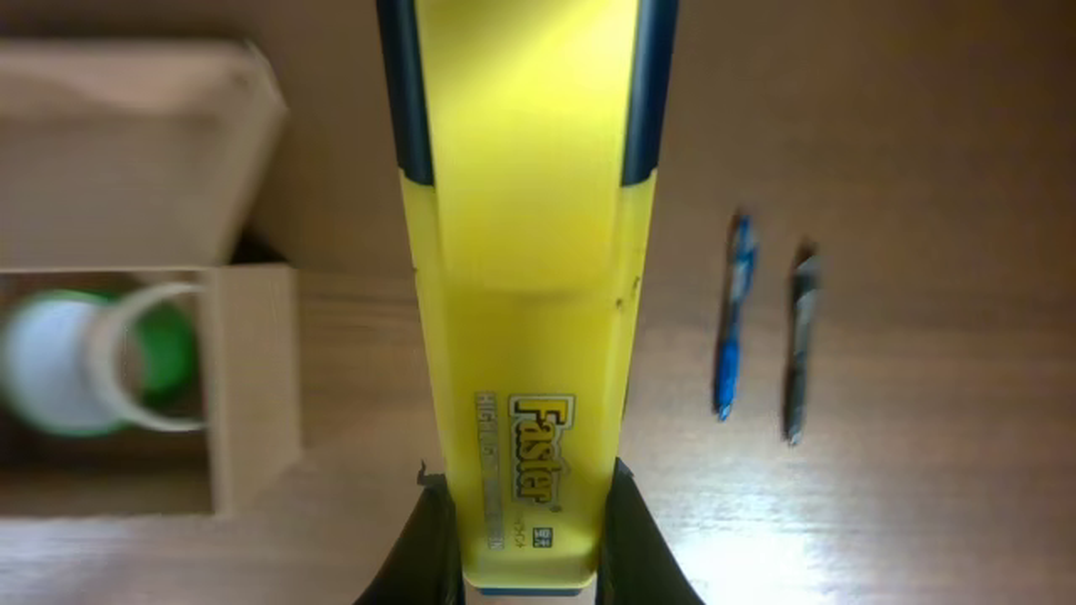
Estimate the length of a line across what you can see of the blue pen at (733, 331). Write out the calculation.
Physical size ≈ 14.4 cm
Opposite edges: (723, 421), (746, 217)
Size in pixels = √((746 − 723)² + (421 − 217)²) = 205 px
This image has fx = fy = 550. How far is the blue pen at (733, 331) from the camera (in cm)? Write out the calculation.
Depth = focal length × physical size / size in pixels = 550 × 14.4 / 205 = 38.6 cm
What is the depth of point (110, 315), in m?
0.32
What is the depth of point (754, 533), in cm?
40.0
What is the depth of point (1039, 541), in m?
0.40
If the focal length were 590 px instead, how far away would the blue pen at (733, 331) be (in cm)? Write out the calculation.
Depth = focal length × physical size / size in pixels = 590 × 14.4 / 205 = 41.4 cm
